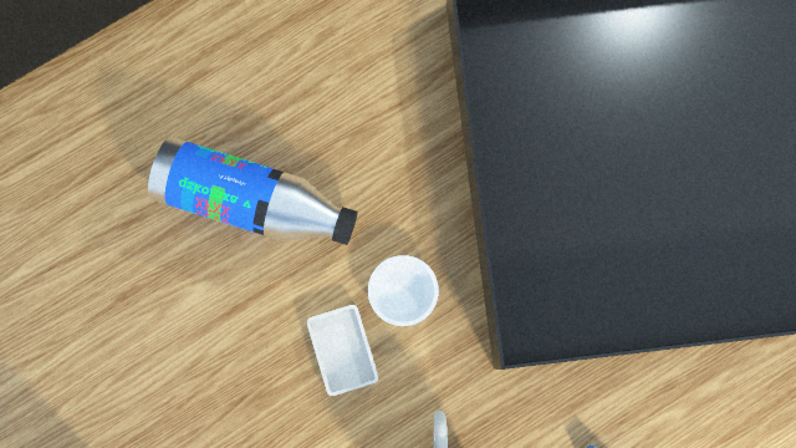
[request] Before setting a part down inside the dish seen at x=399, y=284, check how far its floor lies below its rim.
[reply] 1.9 cm
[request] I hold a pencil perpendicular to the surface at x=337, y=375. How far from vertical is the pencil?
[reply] 0 deg
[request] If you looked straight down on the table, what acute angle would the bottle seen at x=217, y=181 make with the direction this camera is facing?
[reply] 72 deg
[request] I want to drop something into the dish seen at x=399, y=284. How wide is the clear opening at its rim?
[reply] 5.3 cm
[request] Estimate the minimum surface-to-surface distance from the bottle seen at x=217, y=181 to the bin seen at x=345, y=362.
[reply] 5.1 cm
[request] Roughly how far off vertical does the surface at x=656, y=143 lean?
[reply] 90 deg
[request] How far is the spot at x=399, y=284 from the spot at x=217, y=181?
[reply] 17.9 cm
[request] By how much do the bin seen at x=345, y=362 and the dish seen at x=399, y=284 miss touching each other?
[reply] 1.3 cm
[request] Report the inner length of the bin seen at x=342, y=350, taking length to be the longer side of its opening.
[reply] 6.3 cm
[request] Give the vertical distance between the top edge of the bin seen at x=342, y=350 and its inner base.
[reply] 1.2 cm
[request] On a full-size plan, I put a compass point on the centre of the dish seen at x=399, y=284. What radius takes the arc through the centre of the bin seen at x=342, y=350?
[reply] 7.1 cm
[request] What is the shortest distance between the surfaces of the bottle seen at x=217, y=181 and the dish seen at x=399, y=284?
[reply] 3.1 cm
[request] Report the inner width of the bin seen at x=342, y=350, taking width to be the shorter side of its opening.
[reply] 3.9 cm
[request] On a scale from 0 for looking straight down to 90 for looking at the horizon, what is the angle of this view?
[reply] 8 deg
